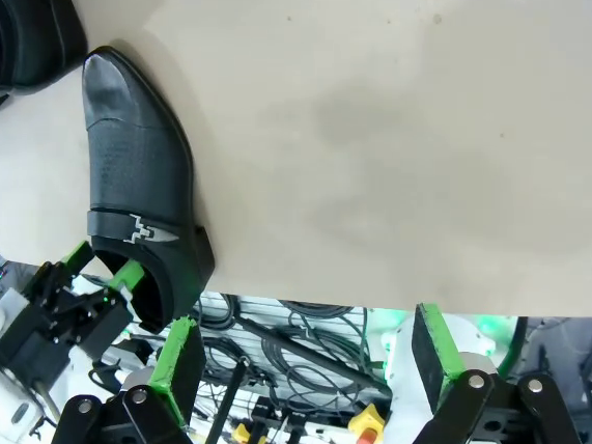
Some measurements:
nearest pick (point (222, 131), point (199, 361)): point (199, 361)
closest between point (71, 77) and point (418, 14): point (418, 14)
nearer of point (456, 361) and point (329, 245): point (456, 361)
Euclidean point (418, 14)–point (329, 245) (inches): 8
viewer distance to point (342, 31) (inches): 9
